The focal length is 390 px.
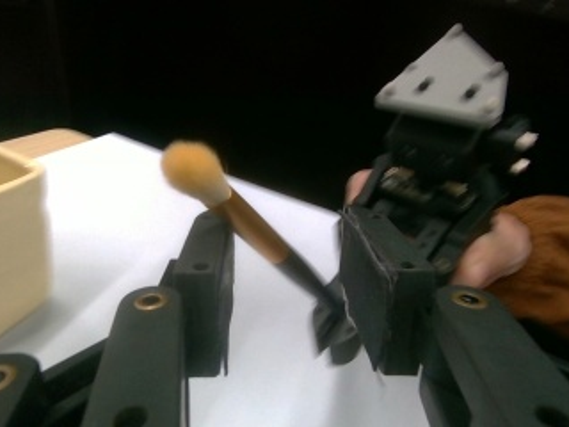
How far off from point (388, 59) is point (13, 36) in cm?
104.7

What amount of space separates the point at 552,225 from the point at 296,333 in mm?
202

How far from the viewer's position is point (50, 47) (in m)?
1.11

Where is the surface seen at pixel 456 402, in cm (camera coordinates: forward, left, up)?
(6.9, -2.9, -3.3)

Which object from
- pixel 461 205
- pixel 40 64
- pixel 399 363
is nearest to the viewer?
pixel 399 363

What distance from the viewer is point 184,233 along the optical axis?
0.41 m

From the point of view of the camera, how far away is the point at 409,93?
0.667 feet

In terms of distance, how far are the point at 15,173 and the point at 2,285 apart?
7.2 centimetres

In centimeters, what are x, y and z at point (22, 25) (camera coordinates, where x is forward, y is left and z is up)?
(104.5, 75.8, 54.3)

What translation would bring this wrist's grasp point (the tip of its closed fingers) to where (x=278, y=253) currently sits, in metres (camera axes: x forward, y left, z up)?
(-0.012, 0.001, -0.003)

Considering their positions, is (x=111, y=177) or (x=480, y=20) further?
(x=480, y=20)

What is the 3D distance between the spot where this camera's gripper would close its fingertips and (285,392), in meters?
0.20

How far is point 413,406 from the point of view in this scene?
293 millimetres

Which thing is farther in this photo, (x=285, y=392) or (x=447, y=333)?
(x=285, y=392)

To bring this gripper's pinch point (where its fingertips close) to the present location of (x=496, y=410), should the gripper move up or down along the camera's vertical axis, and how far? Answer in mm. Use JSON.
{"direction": "down", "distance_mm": 17}

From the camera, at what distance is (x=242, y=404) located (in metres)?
0.25

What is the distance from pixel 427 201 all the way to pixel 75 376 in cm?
19.5

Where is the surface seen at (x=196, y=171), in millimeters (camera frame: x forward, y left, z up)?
(78, 18, 9)

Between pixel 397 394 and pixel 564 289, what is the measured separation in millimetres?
137

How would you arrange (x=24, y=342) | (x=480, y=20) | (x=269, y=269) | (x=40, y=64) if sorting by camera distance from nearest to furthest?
(x=24, y=342) < (x=269, y=269) < (x=480, y=20) < (x=40, y=64)

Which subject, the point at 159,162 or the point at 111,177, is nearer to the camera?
the point at 111,177

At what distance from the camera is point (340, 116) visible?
908mm

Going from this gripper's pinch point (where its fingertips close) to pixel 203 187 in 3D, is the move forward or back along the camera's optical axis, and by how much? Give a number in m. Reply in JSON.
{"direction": "back", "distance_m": 0.033}

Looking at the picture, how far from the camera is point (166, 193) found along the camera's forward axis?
1.539ft

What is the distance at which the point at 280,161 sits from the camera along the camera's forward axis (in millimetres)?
1004

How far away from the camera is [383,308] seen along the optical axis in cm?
7.9
